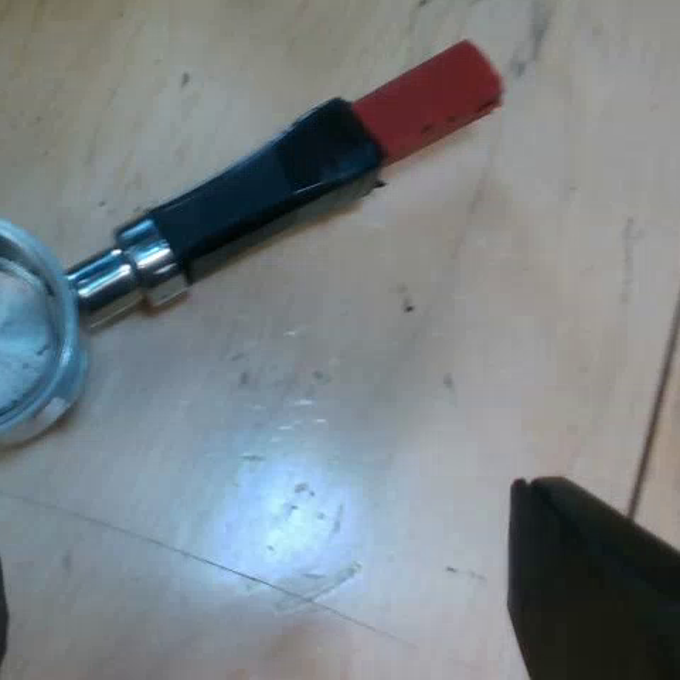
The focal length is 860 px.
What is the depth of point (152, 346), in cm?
25.7
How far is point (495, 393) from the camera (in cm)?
26.2
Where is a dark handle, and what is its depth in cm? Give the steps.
Location: (322, 163)
Edge pixels: (175, 253), (367, 133)
Size in the image = sqrt((367 - 175)^2 + (253 - 133)^2) = 226 px
Physical size ≈ 6.8 cm
Depth = focal length * physical size / size in the image = 860 * 6.8 / 226 = 25.9 cm
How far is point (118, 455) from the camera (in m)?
0.246
